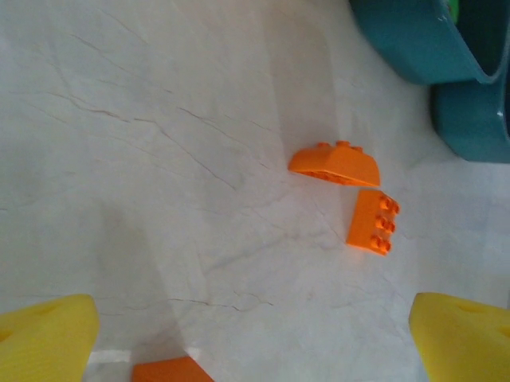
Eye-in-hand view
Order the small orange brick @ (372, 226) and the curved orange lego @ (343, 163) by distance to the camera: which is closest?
curved orange lego
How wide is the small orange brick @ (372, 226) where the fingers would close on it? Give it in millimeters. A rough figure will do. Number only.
35
